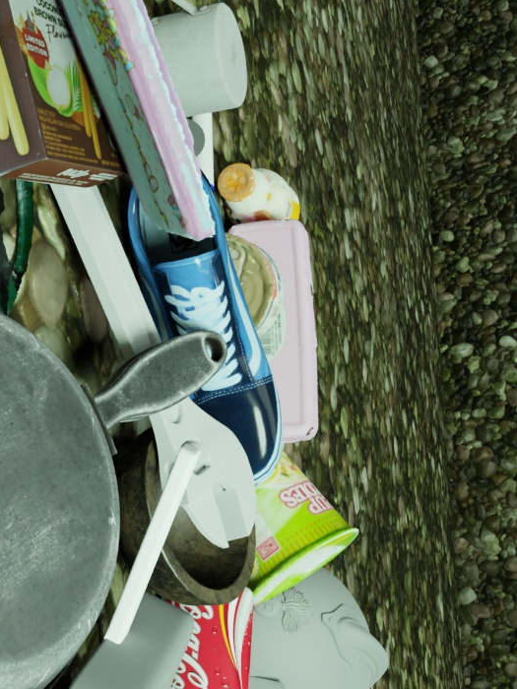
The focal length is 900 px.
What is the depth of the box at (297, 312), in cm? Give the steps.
Edges: (257, 221), (314, 437)
True size ≈ 20.5 cm
Apparent size = √((314 - 257)² + (437 - 221)²) = 223 px
Depth = focal length · true size / apparent size = 900 · 20.5 / 223 = 82.7 cm
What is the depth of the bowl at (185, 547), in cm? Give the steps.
Edges: (118, 452), (247, 585)
True size ≈ 12.0 cm
Apparent size = √((247 - 118)² + (585 - 452)²) = 185 px
Depth = focal length · true size / apparent size = 900 · 12.0 / 185 = 58.4 cm
